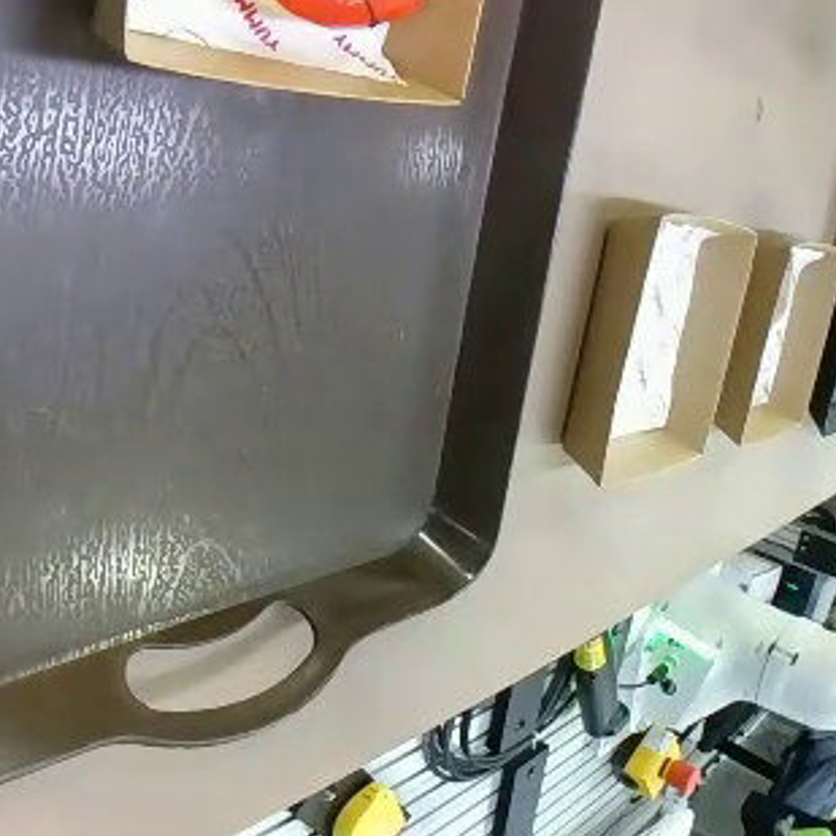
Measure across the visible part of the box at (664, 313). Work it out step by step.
Physical size ~ 15.2 cm
Edge pixels: (628, 477), (686, 216)
Size in the image = sqrt((686 - 628)**2 + (477 - 216)**2) = 267 px
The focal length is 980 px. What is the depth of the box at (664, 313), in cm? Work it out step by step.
Distance from the camera = focal length * physical size / size in the image = 980 * 15.2 / 267 = 55.8 cm
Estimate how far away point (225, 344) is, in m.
0.307
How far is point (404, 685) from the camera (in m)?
0.477
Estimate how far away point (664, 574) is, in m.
0.706
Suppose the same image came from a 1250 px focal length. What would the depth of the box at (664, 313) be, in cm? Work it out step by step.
Distance from the camera = focal length * physical size / size in the image = 1250 * 15.2 / 267 = 71.2 cm
